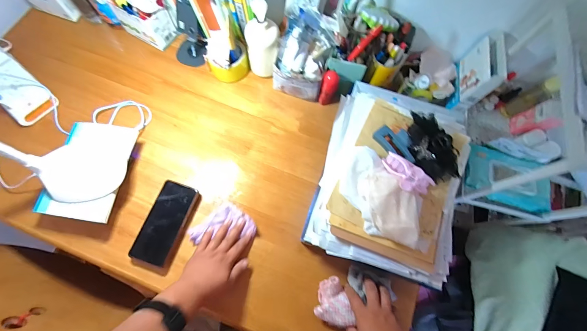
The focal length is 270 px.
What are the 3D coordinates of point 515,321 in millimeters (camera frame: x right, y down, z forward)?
(425, 298, 516)

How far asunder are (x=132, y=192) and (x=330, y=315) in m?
0.475

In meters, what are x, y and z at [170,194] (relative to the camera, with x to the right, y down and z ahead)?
(-0.254, 0.059, 0.554)

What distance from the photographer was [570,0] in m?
0.422

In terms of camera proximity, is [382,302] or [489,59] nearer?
[382,302]

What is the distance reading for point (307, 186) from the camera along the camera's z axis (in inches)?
23.85

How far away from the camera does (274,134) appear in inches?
25.20

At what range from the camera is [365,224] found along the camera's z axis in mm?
473

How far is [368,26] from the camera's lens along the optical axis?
1.901 feet

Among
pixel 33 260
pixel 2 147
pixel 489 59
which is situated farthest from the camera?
pixel 33 260

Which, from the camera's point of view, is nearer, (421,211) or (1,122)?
(421,211)

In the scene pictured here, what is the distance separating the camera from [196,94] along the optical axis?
65.2 centimetres

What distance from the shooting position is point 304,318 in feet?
1.736

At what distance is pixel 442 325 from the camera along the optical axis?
22.74 inches

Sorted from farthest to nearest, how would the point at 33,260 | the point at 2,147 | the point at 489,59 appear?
1. the point at 33,260
2. the point at 489,59
3. the point at 2,147

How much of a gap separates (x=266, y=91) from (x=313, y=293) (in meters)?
0.471

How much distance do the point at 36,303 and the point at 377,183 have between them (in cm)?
72.9

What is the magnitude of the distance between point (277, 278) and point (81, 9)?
782 mm

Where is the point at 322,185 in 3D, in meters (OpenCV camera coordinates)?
(0.054, 0.037, 0.512)

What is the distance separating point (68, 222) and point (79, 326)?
0.209m

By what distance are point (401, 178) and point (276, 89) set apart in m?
0.373

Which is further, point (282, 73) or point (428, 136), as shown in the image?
point (282, 73)

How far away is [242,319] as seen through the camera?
511mm
